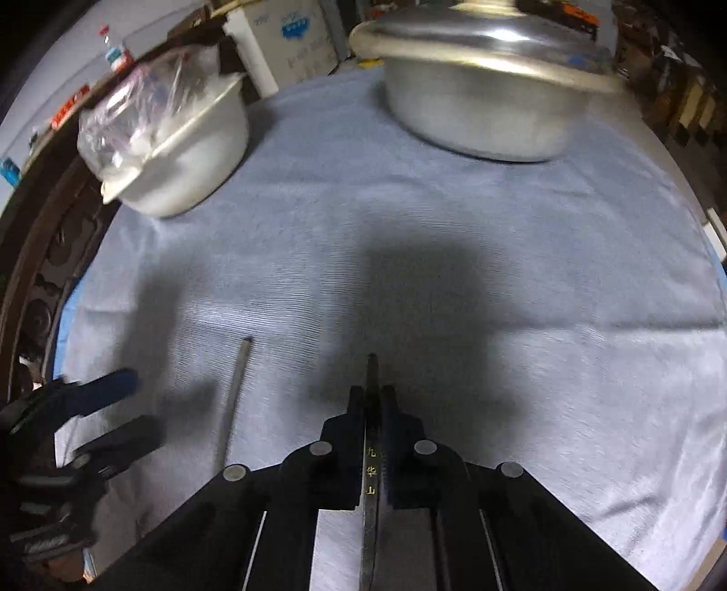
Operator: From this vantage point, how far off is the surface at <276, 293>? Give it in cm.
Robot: 16.7 centimeters.
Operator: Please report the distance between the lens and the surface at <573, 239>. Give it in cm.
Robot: 14.5 centimeters.
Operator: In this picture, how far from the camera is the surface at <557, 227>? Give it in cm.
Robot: 15.0 centimeters.
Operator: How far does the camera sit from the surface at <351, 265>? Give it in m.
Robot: 0.164 meters.
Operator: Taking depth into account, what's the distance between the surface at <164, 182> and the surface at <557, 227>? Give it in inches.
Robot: 12.3 inches.
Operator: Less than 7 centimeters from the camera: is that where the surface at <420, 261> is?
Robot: No.
